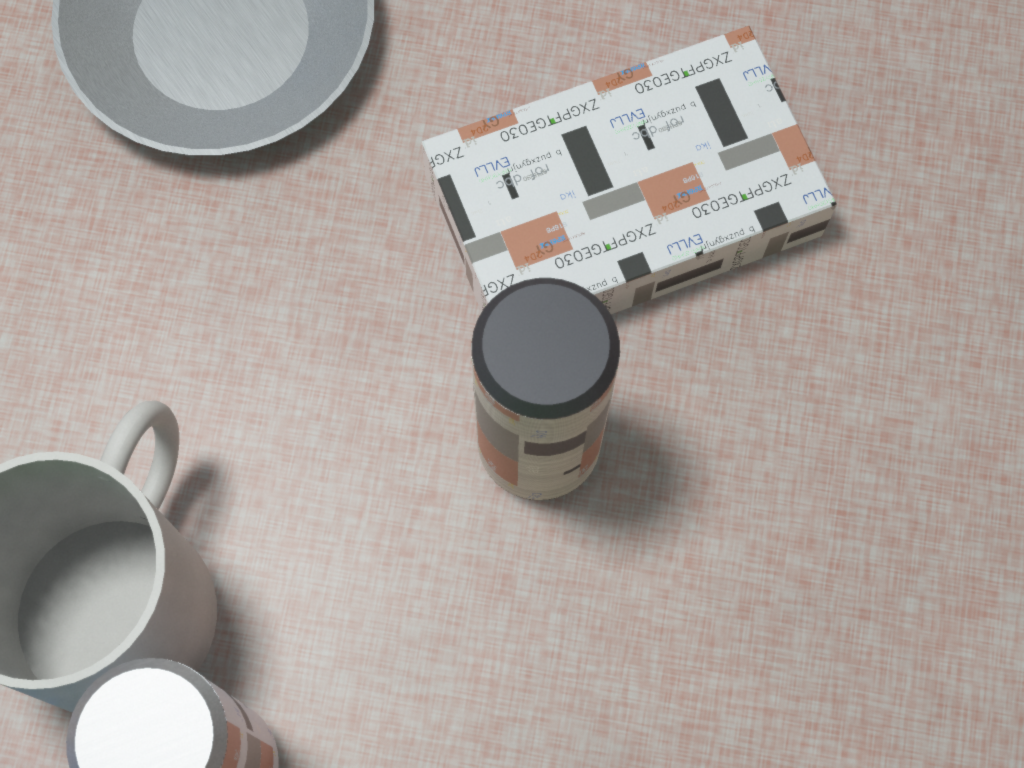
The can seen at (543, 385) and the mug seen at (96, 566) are 23.0 centimeters apart.
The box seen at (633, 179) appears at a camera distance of 69.2 centimeters.
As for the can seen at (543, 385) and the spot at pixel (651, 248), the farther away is the spot at pixel (651, 248).
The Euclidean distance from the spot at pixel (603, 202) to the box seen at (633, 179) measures 1.7 centimeters.
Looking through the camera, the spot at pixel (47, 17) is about 75.6 centimeters away.
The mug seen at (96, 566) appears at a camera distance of 67.5 centimeters.
